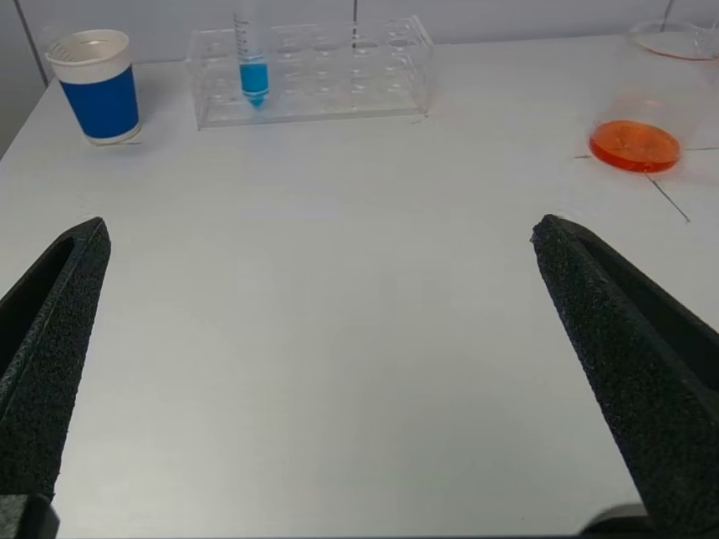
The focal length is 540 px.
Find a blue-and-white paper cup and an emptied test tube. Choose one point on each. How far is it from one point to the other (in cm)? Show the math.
Blue-and-white paper cup: pixel (87, 54), depth ≈ 54.3 cm
Emptied test tube: pixel (247, 32), depth ≈ 54.3 cm
Gap across the image ≈ 16.3 cm
Depth gap = 54.3 − 54.3 = 0.0 cm
Distance = √(gap across the image² + depth gap²) = √(16.3² + 0.0²) = 16.3 cm
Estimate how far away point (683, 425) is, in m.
0.075
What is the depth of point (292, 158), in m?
0.524
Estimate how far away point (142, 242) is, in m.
0.443
